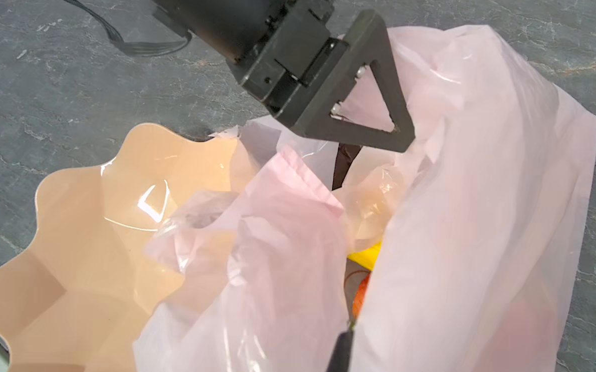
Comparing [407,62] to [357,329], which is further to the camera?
[407,62]

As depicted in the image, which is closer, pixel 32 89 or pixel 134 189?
pixel 134 189

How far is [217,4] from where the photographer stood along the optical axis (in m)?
0.145

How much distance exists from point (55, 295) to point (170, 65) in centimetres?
28.4

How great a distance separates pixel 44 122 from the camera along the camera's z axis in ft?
1.595

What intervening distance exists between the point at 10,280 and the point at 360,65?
352 millimetres

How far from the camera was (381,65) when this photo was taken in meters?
0.155

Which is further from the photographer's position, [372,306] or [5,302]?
[5,302]

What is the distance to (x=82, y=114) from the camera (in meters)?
0.479

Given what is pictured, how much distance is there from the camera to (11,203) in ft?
1.464

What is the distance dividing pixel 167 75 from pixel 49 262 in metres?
0.246

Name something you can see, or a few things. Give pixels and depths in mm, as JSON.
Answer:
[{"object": "peach bowl", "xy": [76, 287], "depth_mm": 360}]

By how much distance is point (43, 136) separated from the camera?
47.7 cm

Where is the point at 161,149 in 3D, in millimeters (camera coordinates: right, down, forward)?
(-131, -35, 357)

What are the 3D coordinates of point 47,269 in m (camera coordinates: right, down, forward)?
(-0.223, 0.068, 0.352)

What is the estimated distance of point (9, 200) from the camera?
44.9 cm

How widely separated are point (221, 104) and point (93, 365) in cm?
27.8

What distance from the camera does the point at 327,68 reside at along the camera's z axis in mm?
147
